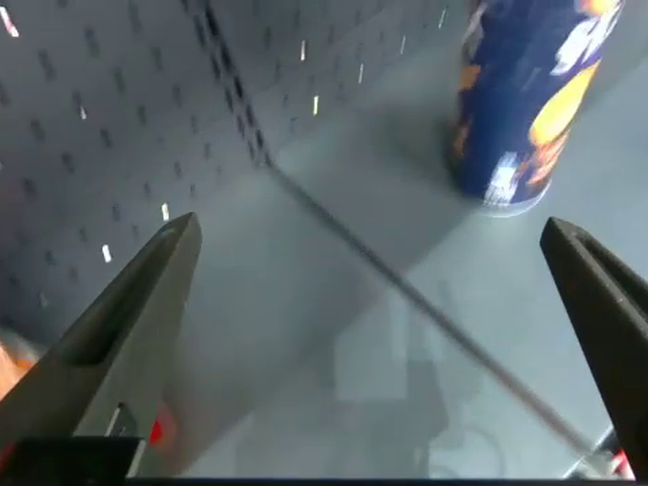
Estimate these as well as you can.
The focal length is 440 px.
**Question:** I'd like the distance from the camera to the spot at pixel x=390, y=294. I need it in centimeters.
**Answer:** 28.1 cm

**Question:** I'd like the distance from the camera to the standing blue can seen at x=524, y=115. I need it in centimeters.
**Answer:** 22.9 cm

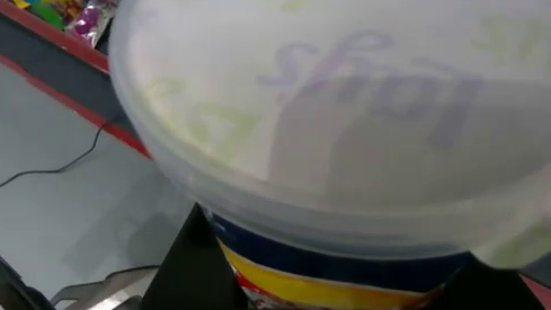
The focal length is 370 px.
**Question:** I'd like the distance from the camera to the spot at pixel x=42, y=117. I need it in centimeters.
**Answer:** 138.4 cm

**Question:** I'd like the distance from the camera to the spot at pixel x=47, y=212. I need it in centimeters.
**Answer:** 127.5 cm

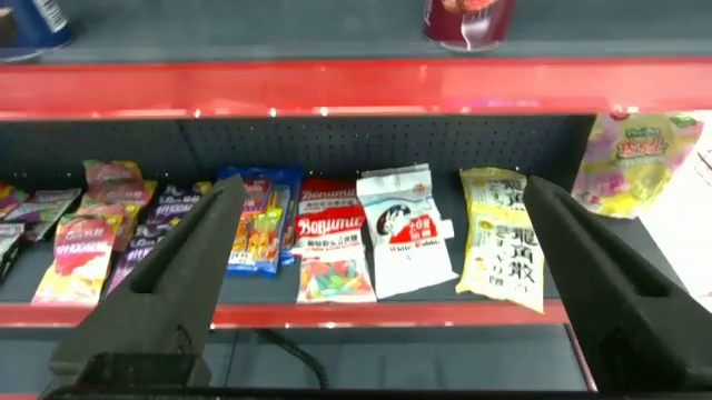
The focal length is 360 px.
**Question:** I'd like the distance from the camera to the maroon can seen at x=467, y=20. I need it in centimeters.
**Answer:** 26.1 cm

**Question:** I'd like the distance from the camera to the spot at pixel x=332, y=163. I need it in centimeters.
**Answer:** 75.2 cm

